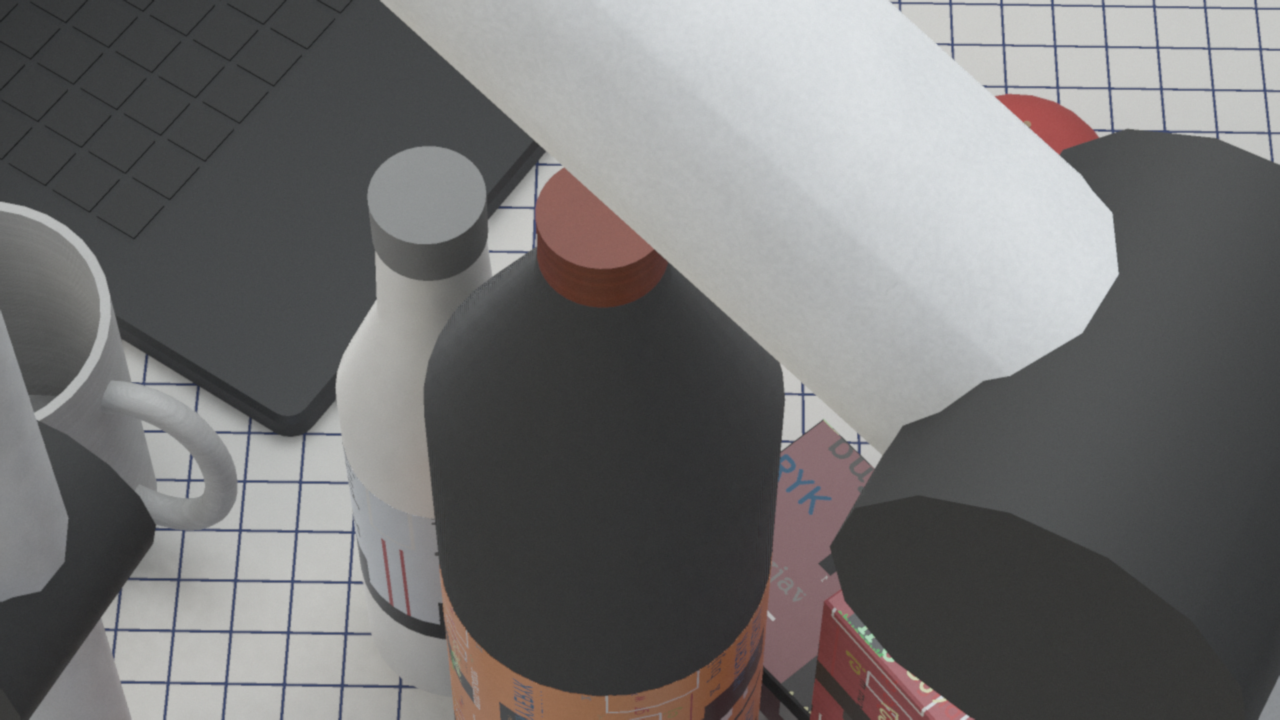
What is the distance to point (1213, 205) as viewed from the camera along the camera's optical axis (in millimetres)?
391

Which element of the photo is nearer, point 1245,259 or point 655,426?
point 1245,259

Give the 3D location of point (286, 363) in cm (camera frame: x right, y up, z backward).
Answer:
(-11.5, -0.1, -104.5)

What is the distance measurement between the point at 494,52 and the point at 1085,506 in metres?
0.091

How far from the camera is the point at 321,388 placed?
1.040m

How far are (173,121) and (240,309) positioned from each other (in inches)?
3.16

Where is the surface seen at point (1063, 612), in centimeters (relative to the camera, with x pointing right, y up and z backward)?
(5.0, -3.0, -38.1)

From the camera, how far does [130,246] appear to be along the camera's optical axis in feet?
3.504

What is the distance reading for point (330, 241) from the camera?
3.509 feet

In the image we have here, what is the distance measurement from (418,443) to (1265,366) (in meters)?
0.507

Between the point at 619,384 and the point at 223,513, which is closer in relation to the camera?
the point at 619,384

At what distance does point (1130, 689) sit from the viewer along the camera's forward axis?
0.388 m

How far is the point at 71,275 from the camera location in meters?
0.970

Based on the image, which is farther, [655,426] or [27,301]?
[27,301]

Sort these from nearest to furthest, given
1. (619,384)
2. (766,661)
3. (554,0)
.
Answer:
(554,0)
(619,384)
(766,661)

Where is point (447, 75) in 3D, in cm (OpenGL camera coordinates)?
(-6.6, 9.8, -110.5)

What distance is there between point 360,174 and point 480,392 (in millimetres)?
340

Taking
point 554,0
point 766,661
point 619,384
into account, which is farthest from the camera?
point 766,661

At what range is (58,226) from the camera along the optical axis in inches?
37.50

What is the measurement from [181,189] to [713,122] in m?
0.715

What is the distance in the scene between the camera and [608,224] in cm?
71.4

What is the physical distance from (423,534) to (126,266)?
207mm

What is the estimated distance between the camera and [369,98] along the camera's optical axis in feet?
3.609
